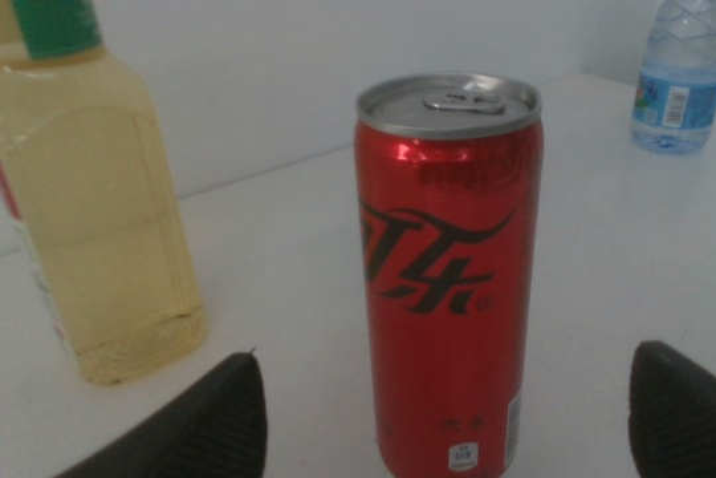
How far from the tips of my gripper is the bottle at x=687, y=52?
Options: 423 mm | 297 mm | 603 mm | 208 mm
423 mm
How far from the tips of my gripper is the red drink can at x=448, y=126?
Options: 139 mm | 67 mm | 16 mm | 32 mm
67 mm
